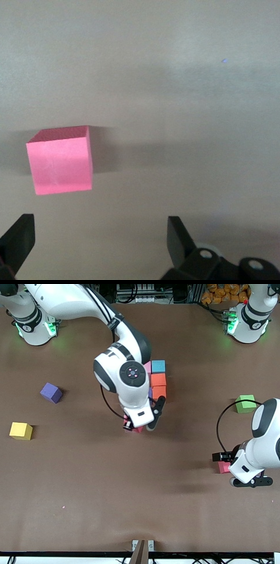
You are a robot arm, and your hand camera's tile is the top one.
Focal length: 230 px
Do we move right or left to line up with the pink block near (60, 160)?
left
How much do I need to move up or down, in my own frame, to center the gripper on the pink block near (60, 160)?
up: 4 centimeters
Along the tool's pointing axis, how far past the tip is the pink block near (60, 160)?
7 centimeters
